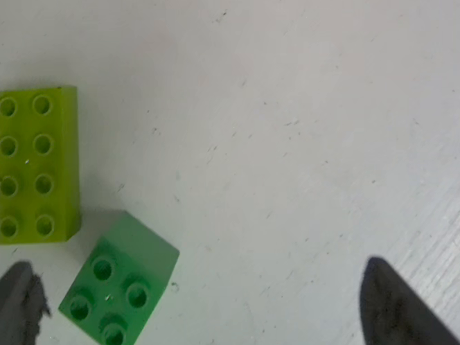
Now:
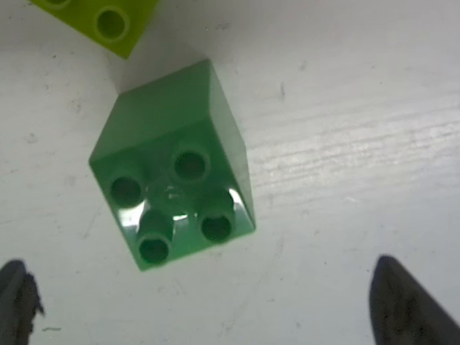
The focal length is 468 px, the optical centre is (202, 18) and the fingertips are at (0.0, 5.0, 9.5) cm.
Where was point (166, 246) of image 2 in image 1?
[122, 337]
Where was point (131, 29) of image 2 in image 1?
[56, 222]
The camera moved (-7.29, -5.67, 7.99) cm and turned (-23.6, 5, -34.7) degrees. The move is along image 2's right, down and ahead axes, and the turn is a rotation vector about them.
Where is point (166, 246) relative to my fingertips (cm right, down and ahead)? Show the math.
Match in image 1: (122, 337)
Lens distortion: small
With the camera's turn undone = (122, 337) rotated by (23.6, -5, 34.7) degrees = (-2, 24)
Shift in y = 24 − 246 = -222 px
Pixels from centre = 24 − 18 = 6 px
Depth = (focal length × move down − pixels from centre × move ahead) / shift = (468 × (-5.67) − 6 × 7.99) / (-222) = (-2653.56 − 47.94) / (-222) = -2701.5 / (-222) = 12.2 cm
Right of the camera ≈ -0.9 cm
Down from the camera ≈ 5.6 cm
From the fingertips = (right, down, depth) − fingertips = (-0.9, 5.6, 12.2) − (0.0, 5.0, 9.5) = (-0.9, 0.6, 2.7) cm
Between the fingers? no
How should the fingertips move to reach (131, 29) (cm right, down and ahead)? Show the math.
Match in image 1: (56, 222)
Lens distortion: small
With the camera's turn undone = (56, 222) rotated by (23.6, -5, 34.7) degrees = (-14, -95)
Shift in x = -14 − 131 = -145 px
Pixels from centre = -14 − 202 = -216 px
Depth = (focal length × move right − pixels from centre × move ahead) / shift = (468 × (-7.29) − (-216) × 7.99) / (-145) = (-3411.72 − (-1725.84)) / (-145) = -1685.88 / (-145) = 11.6 cm
Right of the camera = (x − centre x) × depth / focal length = (131 − 202) × 11.6 / 468 = -1.8 cm
Down from the camera = (y − centre y) × depth / focal length = (29 − 18) × 11.6 / 468 = 0.3 cm
From the fingertips = (right, down, depth) − fingertips = (-1.8, 0.3, 11.6) − (0.0, 5.0, 9.5) = (-1.8, -4.7, 2.1) cm
Between the fingers? no
